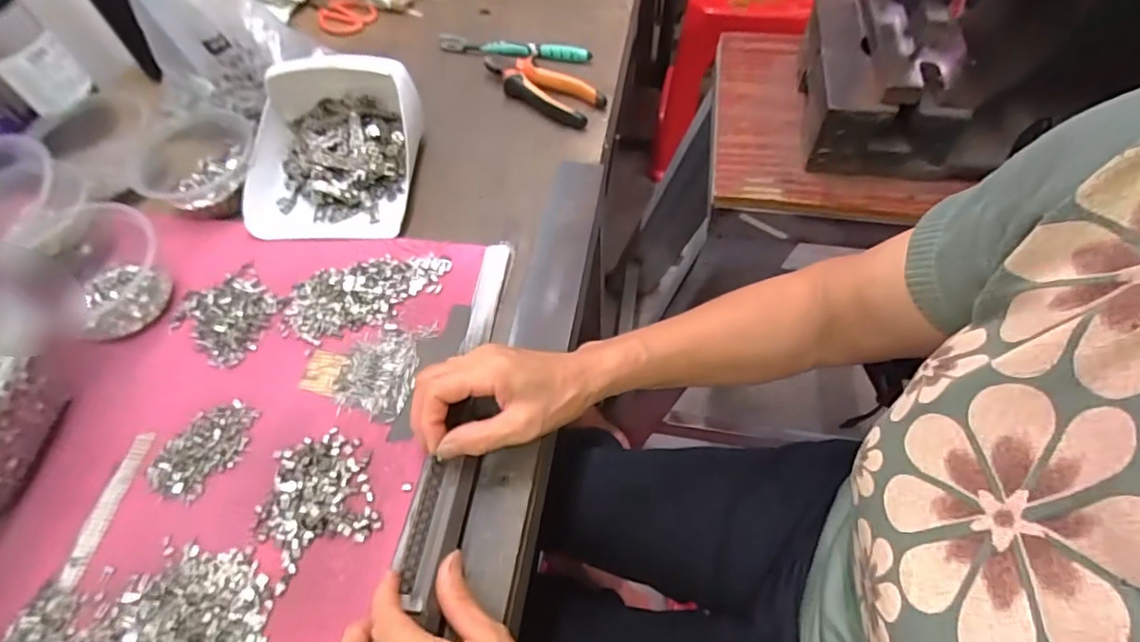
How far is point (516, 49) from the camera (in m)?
0.661
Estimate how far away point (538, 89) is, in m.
0.609
